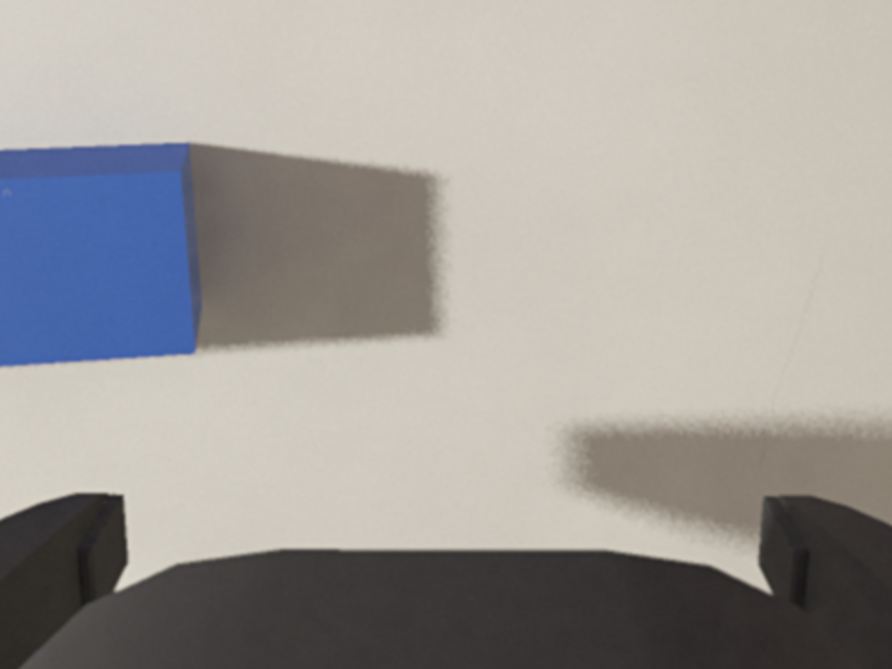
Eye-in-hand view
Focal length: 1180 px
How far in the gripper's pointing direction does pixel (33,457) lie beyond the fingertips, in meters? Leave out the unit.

0.040

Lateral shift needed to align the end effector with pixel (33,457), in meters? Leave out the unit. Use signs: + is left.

+0.071

